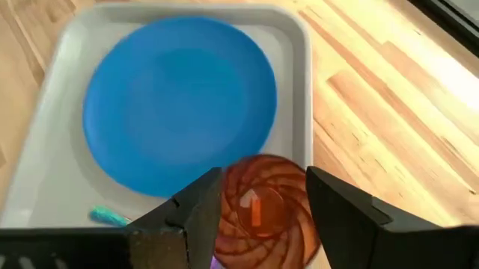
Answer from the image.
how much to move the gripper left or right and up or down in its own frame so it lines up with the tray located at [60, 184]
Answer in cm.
left 24.1 cm and down 10.9 cm

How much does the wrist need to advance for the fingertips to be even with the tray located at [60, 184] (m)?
0.164 m

